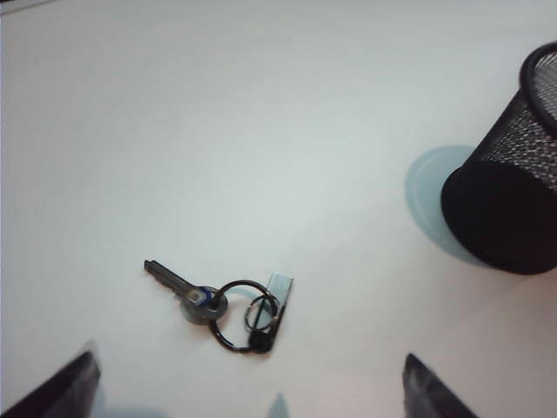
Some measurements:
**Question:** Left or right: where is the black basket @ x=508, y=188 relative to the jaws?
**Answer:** right

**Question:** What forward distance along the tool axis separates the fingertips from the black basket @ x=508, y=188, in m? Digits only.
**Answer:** 0.124

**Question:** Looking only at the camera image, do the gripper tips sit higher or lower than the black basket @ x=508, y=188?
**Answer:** lower

